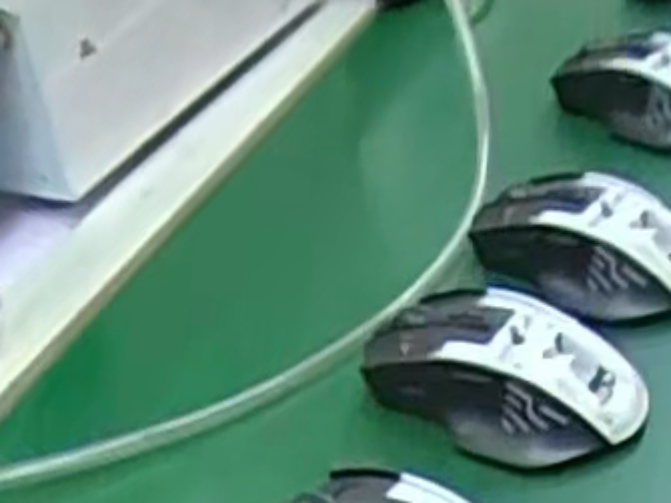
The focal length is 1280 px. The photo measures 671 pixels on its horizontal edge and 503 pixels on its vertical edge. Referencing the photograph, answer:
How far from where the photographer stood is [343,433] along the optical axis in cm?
54.3

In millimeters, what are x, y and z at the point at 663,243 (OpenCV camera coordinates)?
(149, -4, 581)

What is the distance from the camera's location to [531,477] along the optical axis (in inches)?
19.21

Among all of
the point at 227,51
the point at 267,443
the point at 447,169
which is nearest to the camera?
the point at 267,443

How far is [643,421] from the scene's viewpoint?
0.504m

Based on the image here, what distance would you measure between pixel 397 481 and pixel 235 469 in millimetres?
106

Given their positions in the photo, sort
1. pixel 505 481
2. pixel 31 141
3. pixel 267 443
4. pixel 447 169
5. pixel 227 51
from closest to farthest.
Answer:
1. pixel 505 481
2. pixel 267 443
3. pixel 31 141
4. pixel 447 169
5. pixel 227 51

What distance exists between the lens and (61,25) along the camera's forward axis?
776mm

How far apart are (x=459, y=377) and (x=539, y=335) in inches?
1.50

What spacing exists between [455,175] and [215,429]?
0.320 meters

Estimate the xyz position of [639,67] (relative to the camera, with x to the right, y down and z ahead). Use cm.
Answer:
(16.9, -10.2, 70.6)

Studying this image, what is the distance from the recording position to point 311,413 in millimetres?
548

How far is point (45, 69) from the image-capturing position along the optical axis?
84.7 cm

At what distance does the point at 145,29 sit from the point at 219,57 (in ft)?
0.327

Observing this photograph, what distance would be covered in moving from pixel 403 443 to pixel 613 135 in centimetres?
27.0

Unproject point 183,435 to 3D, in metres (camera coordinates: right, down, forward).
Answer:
(-0.063, 0.077, 0.535)

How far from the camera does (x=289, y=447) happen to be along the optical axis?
1.772 ft

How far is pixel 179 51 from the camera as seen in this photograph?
33.38 inches

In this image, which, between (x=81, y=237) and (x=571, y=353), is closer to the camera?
(x=571, y=353)

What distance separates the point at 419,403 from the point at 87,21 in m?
0.363

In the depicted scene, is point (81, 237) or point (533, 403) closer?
point (533, 403)

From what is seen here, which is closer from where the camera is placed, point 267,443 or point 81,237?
point 267,443

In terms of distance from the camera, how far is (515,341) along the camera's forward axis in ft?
1.690
